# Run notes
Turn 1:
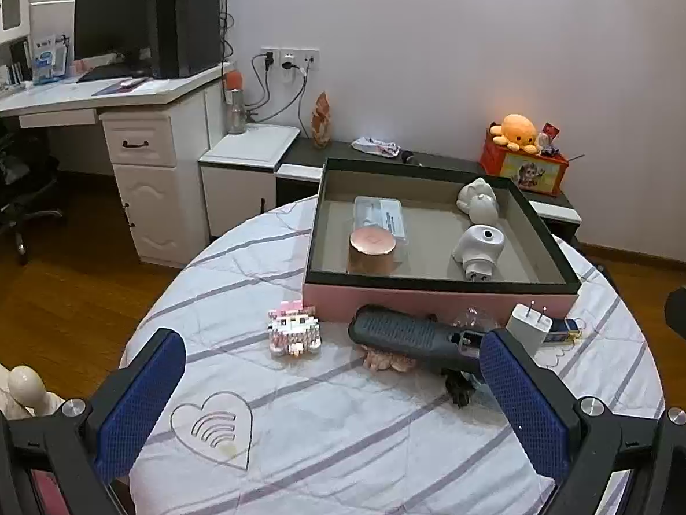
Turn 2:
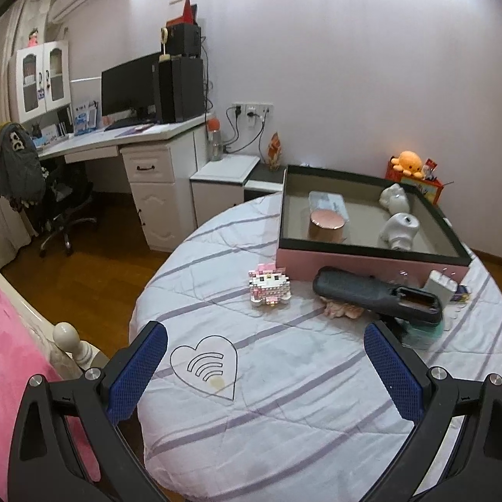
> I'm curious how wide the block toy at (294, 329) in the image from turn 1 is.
~42 mm
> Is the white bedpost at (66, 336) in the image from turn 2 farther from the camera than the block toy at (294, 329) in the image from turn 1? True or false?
true
